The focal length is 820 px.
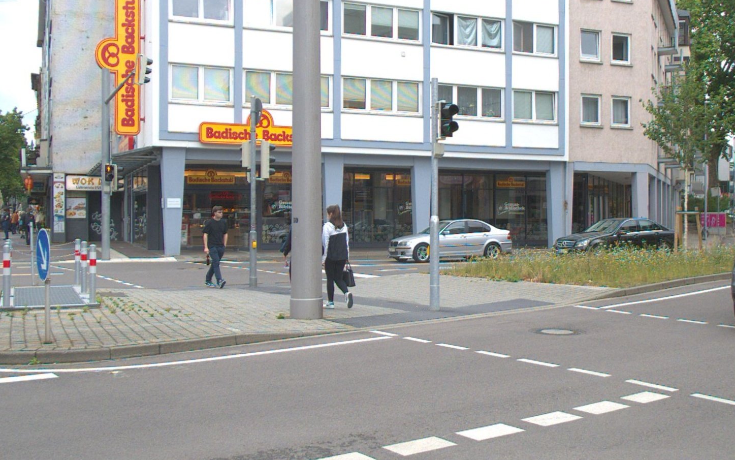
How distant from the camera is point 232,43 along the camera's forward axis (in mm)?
30507

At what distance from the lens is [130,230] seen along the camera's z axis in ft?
136

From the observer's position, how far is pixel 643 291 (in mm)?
16045

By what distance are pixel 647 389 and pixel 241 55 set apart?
83.0 ft

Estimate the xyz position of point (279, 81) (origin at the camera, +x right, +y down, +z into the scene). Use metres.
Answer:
(-3.38, -5.41, 31.40)

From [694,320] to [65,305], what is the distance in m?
9.85

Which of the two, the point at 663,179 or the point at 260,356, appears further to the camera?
the point at 663,179

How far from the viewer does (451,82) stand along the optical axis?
3385 cm

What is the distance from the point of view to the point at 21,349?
29.8ft

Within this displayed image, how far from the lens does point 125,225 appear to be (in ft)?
141

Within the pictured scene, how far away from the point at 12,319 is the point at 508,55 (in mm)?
26688

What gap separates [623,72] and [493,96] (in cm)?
692

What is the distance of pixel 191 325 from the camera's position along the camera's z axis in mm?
11360

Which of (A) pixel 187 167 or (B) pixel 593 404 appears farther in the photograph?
(A) pixel 187 167

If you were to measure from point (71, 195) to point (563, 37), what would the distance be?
25.6 m

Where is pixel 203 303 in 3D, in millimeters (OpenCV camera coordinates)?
(-2904, 1236, 14704)

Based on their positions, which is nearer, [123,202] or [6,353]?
[6,353]

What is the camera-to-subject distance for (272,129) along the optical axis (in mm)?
30872

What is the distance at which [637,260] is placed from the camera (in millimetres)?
18663

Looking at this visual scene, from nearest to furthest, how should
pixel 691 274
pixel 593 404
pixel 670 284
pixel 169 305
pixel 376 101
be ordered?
1. pixel 593 404
2. pixel 169 305
3. pixel 670 284
4. pixel 691 274
5. pixel 376 101

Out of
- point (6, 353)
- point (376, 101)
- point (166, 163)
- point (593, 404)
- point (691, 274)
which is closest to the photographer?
point (593, 404)

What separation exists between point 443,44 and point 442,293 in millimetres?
20258

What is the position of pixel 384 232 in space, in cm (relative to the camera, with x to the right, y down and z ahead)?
(78, 9, 3662)
